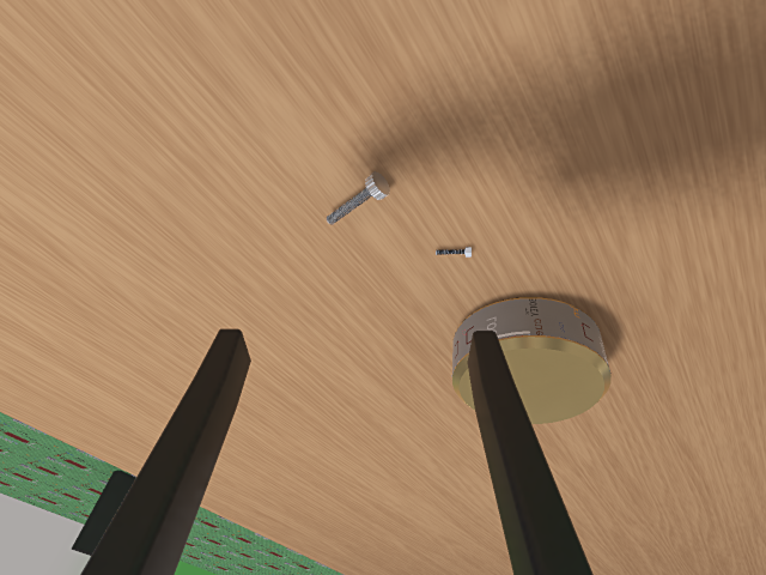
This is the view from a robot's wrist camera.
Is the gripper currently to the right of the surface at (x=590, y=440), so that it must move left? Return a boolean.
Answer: false
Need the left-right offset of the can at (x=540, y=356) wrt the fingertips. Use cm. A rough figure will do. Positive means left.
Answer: -9
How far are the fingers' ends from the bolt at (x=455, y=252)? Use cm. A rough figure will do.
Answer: 10
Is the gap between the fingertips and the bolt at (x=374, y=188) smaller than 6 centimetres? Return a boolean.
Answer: false
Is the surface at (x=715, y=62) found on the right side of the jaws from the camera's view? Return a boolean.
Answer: true
